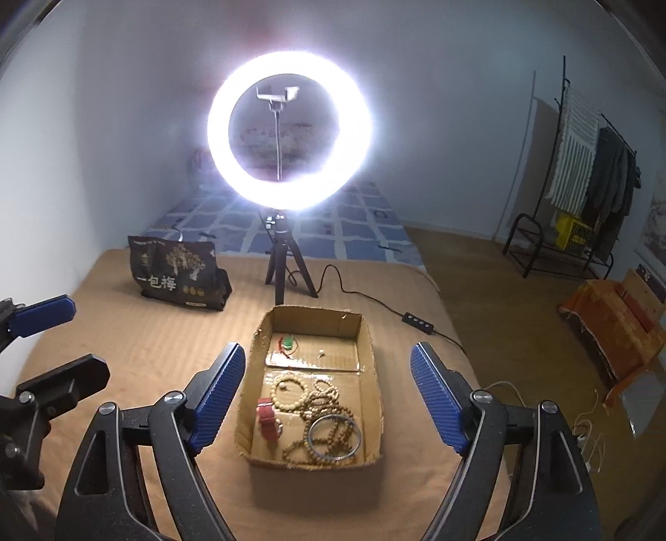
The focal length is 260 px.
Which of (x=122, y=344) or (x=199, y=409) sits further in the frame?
(x=122, y=344)

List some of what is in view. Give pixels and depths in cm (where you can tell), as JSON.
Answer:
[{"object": "shallow cardboard box", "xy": [371, 358], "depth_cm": 36.6}, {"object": "small pearl", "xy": [321, 354], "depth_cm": 42.4}, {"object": "small tripod", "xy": [279, 266], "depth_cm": 46.7}, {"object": "pale bead bracelet", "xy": [289, 389]}, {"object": "inline switch", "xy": [417, 323], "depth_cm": 50.2}, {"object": "black printed bag", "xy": [177, 279], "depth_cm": 46.3}]

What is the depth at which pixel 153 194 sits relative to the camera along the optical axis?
0.81m

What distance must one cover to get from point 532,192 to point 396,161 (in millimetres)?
1245

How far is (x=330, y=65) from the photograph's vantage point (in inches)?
10.44

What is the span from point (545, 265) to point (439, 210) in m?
1.08

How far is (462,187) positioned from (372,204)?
0.94 meters

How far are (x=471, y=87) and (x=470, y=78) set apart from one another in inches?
2.49

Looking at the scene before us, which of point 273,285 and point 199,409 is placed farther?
point 273,285

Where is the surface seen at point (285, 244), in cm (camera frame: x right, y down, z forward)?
(-7.6, -5.7, 45.7)

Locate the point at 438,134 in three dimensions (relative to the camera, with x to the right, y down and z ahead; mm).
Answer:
(734, -946, 1406)

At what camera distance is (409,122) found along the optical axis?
1376mm

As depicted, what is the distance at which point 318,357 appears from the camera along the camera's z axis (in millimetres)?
418

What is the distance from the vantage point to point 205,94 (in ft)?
3.24

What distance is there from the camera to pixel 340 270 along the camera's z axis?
0.66 meters

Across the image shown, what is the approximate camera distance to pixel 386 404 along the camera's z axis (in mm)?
358

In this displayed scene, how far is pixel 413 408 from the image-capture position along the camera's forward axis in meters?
0.35

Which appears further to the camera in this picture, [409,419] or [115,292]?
[115,292]
